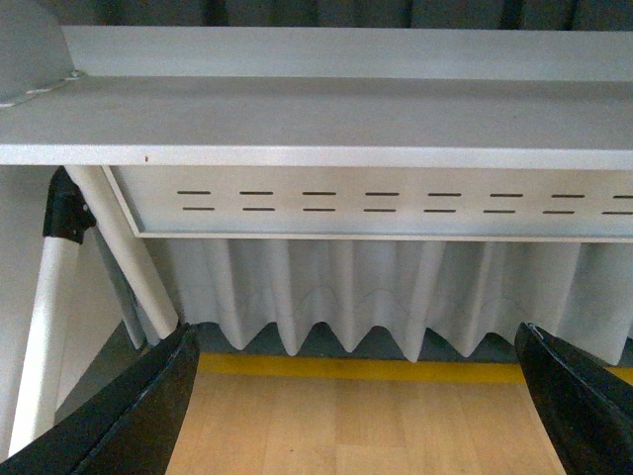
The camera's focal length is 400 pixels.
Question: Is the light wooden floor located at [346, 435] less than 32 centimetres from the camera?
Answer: no

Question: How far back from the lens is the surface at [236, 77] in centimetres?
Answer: 50.6 centimetres

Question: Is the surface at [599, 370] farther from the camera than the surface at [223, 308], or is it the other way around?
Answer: the surface at [223, 308]

